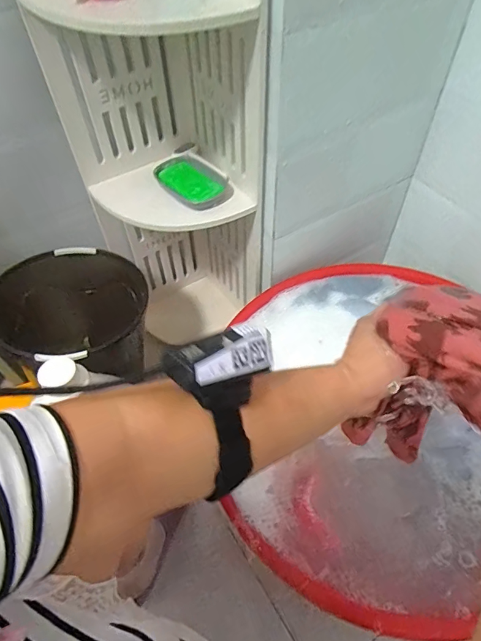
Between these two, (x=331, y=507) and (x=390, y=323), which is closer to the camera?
(x=390, y=323)

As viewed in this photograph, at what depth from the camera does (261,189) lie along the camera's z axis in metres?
0.649

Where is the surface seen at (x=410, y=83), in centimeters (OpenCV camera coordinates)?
(26.2, -36.3, 63.3)

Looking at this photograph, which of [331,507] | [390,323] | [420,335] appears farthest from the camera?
[331,507]

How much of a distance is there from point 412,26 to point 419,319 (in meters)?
0.469

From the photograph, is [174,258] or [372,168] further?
[174,258]

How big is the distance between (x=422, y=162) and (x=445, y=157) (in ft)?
0.146

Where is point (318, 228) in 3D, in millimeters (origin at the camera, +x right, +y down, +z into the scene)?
(143, -166, 746)

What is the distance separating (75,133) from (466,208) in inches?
27.17

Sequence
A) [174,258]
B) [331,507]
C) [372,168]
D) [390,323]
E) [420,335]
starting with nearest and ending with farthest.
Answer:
[420,335]
[390,323]
[331,507]
[372,168]
[174,258]

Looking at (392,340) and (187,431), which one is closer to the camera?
(187,431)

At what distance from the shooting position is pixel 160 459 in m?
0.251

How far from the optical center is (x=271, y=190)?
641 millimetres

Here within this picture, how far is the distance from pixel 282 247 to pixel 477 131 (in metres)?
0.366

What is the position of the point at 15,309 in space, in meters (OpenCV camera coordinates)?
(-0.412, -0.019, 0.777)

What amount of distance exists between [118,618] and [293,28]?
2.079ft

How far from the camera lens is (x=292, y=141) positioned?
58.4 cm

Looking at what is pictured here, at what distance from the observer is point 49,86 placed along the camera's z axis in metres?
0.613

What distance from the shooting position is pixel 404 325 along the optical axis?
1.065 feet

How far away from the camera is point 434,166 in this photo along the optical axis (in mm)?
762

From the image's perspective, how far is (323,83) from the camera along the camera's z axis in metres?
0.541

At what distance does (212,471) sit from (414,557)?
386 mm

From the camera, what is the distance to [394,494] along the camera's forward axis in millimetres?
553
